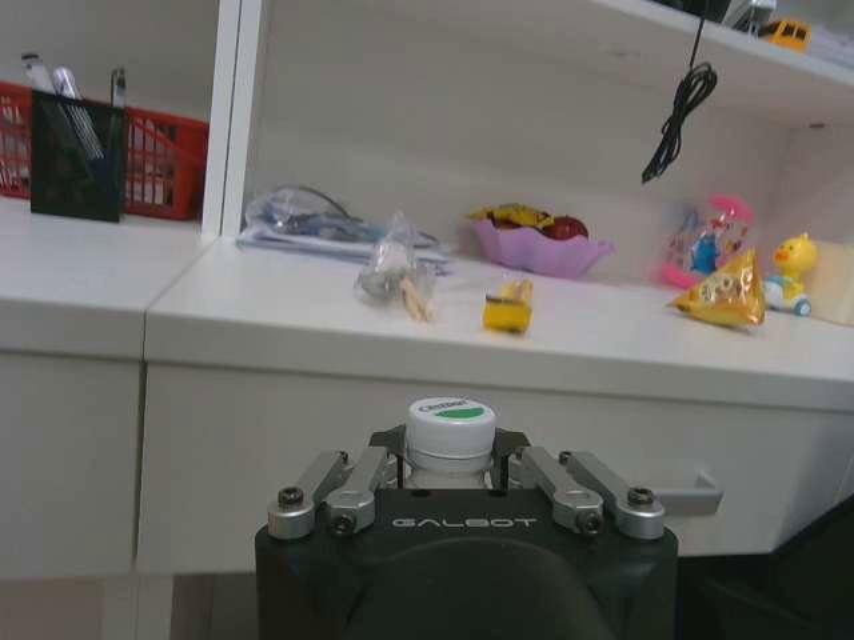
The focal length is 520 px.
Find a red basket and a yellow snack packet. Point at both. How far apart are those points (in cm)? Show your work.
Red basket: at (167, 146), depth ≈ 56.3 cm
Yellow snack packet: at (727, 299), depth ≈ 54.9 cm
Offset in the image plane ≈ 62.2 cm
Depth offset = 56.3 − 54.9 = 1.4 cm
Straight-line distance = √(offset in the image plane² + depth offset²) = √(62.2² + 1.4²) = 62.2 cm
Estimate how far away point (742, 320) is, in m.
0.549
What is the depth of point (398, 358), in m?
0.288
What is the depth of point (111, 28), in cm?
67.3
